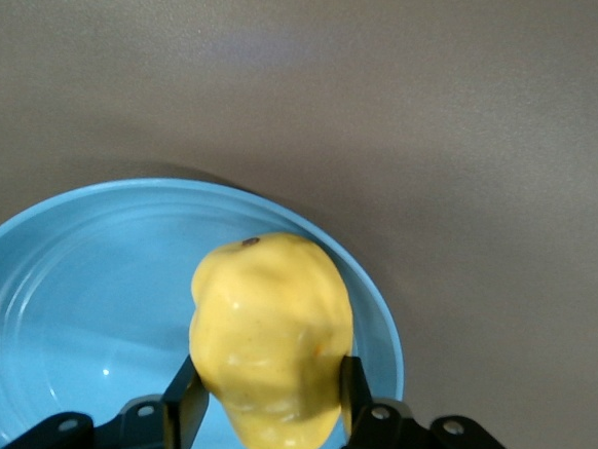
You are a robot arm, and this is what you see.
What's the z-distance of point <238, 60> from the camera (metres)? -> 0.155 metres.
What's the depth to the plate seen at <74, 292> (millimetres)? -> 172 millimetres.
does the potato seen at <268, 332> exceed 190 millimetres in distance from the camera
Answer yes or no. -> no
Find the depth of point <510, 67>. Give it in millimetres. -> I'd estimate 162 millimetres.
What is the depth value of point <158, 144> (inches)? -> Around 6.4 inches.
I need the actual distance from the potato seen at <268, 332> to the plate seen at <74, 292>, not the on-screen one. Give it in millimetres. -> The distance is about 98 millimetres.
